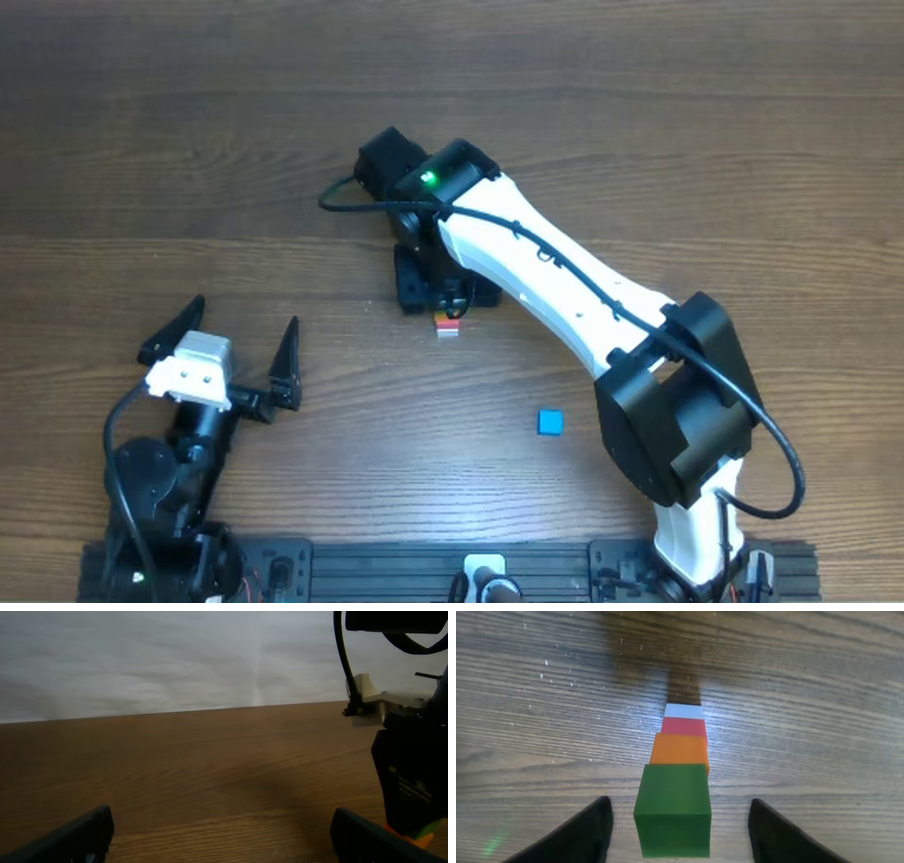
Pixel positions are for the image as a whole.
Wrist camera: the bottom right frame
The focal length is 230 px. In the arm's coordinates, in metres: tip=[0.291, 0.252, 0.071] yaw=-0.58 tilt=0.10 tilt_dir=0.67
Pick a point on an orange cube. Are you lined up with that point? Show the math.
Orange cube: pixel (680, 749)
Where the gripper would land: (681, 806)
Error right in the image ≈ 0.000 m
Error up in the image ≈ 0.017 m
Image right, in the arm's axes = (cos(yaw), sin(yaw)) = (cos(-0.58), sin(-0.58)) = (0.836, -0.548)
Image up, in the arm's axes = (-sin(yaw), cos(yaw)) = (0.548, 0.836)
Move = error right × image right + error up × image up = 0.000 × (0.836, -0.548) + 0.017 × (0.548, 0.836) = (0.009, 0.014) m
Target = tip + move = (0.291, 0.252) + (0.009, 0.014) = (0.300, 0.266) m
Length of the move = √(0.009² + 0.014²) = 0.017 m
Lined up (within 0.02 m)? 0.017 < 0.02, so yes
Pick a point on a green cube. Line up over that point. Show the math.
Green cube: pixel (673, 809)
Where the gripper would land: (681, 806)
Error right in the image ≈ -0.002 m
Error up in the image ≈ 0.016 m
Image right, in the arm's axes = (cos(yaw), sin(yaw)) = (cos(-0.58), sin(-0.58)) = (0.836, -0.548)
Image up, in the arm's axes = (-sin(yaw), cos(yaw)) = (0.548, 0.836)
Move = error right × image right + error up × image up = -0.002 × (0.836, -0.548) + 0.016 × (0.548, 0.836) = (0.007, 0.014) m
Target = tip + move = (0.291, 0.252) + (0.007, 0.014) = (0.298, 0.266) m
Length of the move = √(0.007² + 0.014²) = 0.016 m
Lined up before the move (within 0.02 m)? 0.016 < 0.02, so yes
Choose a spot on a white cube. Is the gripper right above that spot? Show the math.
White cube: pixel (684, 711)
Where the gripper would land: (681, 806)
Error right in the image ≈ 0.000 m
Error up in the image ≈ 0.014 m
Image right, in the arm's axes = (cos(yaw), sin(yaw)) = (cos(-0.58), sin(-0.58)) = (0.836, -0.548)
Image up, in the arm's axes = (-sin(yaw), cos(yaw)) = (0.548, 0.836)
Move = error right × image right + error up × image up = 0.000 × (0.836, -0.548) + 0.014 × (0.548, 0.836) = (0.008, 0.012) m
Target = tip + move = (0.291, 0.252) + (0.008, 0.012) = (0.299, 0.264) m
Length of the move = √(0.008² + 0.012²) = 0.014 m
Lined up (within 0.02 m)? 0.014 < 0.02, so yes
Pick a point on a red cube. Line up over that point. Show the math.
Red cube: pixel (683, 727)
Where the gripper would land: (681, 806)
Error right in the image ≈ 0.000 m
Error up in the image ≈ 0.016 m
Image right, in the arm's axes = (cos(yaw), sin(yaw)) = (cos(-0.58), sin(-0.58)) = (0.836, -0.548)
Image up, in the arm's axes = (-sin(yaw), cos(yaw)) = (0.548, 0.836)
Move = error right × image right + error up × image up = 0.000 × (0.836, -0.548) + 0.016 × (0.548, 0.836) = (0.009, 0.013) m
Target = tip + move = (0.291, 0.252) + (0.009, 0.013) = (0.300, 0.265) m
Length of the move = √(0.009² + 0.013²) = 0.016 m
Lined up before the move (within 0.02 m)? 0.016 < 0.02, so yes
